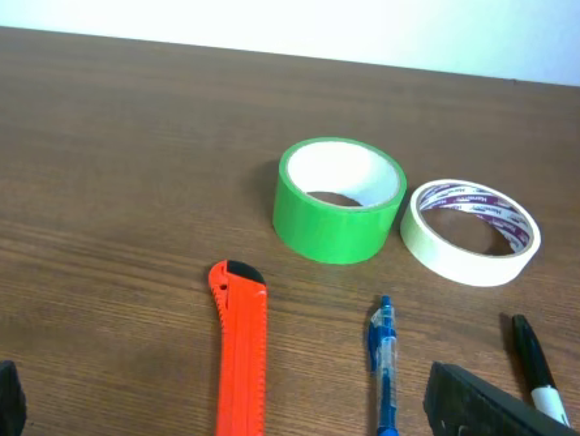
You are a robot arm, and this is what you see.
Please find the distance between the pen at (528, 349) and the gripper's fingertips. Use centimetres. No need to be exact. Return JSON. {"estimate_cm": 24}
